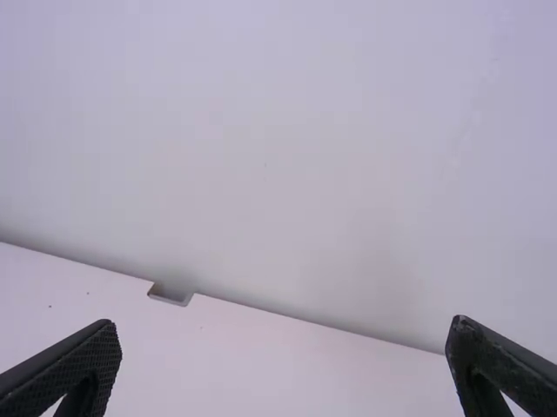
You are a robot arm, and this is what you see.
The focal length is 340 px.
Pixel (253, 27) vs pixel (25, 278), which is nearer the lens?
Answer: Going with pixel (253, 27).
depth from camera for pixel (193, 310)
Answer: Its depth is about 502 mm.
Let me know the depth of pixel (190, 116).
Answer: Approximately 412 mm.
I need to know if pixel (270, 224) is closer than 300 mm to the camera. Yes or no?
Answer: no
